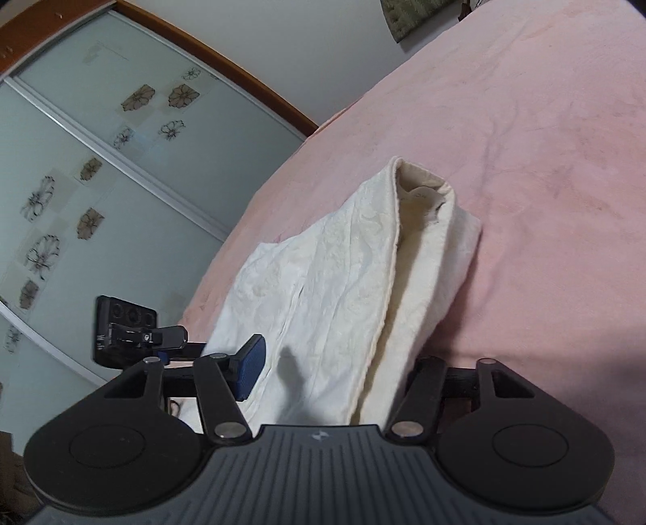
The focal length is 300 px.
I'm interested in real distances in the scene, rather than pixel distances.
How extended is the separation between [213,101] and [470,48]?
1.48m

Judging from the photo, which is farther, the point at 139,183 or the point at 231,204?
the point at 231,204

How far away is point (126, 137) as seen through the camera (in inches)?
42.38

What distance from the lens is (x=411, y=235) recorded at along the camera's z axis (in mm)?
120

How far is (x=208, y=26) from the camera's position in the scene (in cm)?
117.8

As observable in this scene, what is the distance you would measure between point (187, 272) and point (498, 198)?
1.19 metres

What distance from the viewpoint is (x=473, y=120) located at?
193 mm

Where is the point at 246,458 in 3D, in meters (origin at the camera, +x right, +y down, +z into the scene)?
(-0.013, 0.034, 0.046)

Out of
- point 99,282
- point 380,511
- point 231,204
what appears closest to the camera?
point 380,511

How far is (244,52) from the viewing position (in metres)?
1.30

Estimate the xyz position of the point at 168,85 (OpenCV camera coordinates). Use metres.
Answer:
(-0.809, -0.997, 1.228)

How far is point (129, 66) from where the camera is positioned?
1102 mm

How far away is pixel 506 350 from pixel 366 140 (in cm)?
35.8

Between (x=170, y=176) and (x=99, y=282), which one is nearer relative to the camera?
(x=99, y=282)

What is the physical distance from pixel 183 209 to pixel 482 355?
1285 mm

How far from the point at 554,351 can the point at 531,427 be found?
48mm

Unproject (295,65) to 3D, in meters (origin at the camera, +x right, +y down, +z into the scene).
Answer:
(-0.132, -1.074, 1.300)

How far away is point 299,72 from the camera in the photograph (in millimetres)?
1338

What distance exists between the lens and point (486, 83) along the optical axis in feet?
0.66

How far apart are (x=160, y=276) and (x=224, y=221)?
37.6 cm

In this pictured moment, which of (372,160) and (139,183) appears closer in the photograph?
(372,160)

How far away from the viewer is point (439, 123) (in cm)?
23.6

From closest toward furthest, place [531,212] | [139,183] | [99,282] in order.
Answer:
[531,212], [99,282], [139,183]
